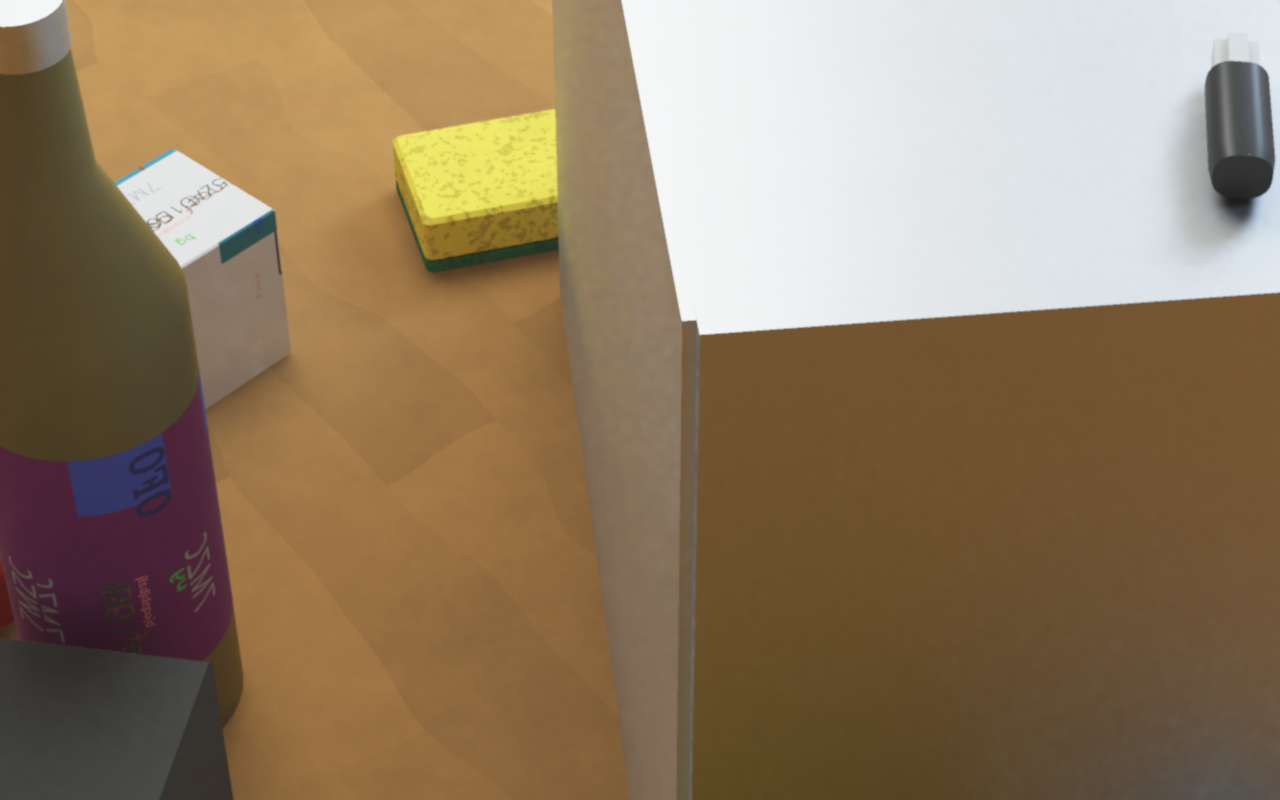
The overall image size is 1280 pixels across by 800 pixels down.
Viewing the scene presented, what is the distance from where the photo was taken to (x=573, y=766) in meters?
0.975

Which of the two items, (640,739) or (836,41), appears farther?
(640,739)

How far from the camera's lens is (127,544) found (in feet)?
2.963

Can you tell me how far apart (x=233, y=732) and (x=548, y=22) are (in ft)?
1.518

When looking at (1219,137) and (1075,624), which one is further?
(1075,624)

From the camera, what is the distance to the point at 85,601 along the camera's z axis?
3.009 feet

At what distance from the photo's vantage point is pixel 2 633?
3.357 feet

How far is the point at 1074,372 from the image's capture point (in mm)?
666

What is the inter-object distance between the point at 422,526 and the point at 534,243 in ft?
0.567

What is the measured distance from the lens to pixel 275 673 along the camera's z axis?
100.8 centimetres

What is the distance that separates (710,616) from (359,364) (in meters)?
0.453

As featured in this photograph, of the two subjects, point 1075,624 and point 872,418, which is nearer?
point 872,418

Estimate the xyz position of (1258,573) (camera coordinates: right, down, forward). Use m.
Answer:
(0.163, 0.046, 0.722)

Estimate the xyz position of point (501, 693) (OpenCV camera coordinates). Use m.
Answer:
(-0.051, 0.107, 1.001)

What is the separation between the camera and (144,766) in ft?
2.805

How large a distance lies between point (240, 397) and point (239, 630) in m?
0.131

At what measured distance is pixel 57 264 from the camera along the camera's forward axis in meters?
0.839

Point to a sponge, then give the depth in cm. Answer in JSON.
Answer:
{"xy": [480, 190], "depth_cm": 117.6}
